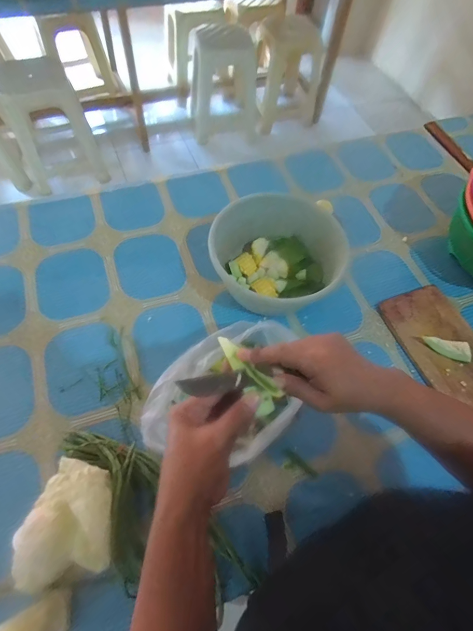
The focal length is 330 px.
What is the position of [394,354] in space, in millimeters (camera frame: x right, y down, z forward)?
(294, 72, 621)

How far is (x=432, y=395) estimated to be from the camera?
1.070 ft

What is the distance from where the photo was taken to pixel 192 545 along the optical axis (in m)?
0.264

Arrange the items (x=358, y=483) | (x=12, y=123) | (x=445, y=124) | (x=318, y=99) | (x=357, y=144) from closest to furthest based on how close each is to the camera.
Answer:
(x=358, y=483)
(x=357, y=144)
(x=445, y=124)
(x=12, y=123)
(x=318, y=99)

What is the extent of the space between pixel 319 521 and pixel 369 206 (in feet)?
2.233

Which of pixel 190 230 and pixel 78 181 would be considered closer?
pixel 190 230

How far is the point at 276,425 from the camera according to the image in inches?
20.05

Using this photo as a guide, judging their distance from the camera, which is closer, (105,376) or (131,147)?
(105,376)

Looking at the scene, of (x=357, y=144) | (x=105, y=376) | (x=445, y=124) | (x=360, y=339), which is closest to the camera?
(x=105, y=376)

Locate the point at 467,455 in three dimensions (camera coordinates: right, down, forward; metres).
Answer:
(0.216, 0.131, 0.313)

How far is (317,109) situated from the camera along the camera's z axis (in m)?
2.102

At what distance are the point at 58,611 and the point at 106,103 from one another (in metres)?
2.386

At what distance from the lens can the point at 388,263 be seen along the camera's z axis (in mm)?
724

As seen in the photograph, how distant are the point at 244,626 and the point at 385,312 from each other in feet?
1.759

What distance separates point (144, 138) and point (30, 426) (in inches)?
72.78

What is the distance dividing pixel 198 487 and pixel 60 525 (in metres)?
0.270

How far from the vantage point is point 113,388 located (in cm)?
56.5

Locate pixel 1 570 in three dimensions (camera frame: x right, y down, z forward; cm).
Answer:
(-33.2, 35.9, 47.0)

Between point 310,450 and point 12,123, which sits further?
point 12,123

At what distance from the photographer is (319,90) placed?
6.532ft

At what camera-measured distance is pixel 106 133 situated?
6.742 ft

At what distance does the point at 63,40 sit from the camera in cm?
196.8

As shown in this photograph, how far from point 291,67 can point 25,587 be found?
8.459ft
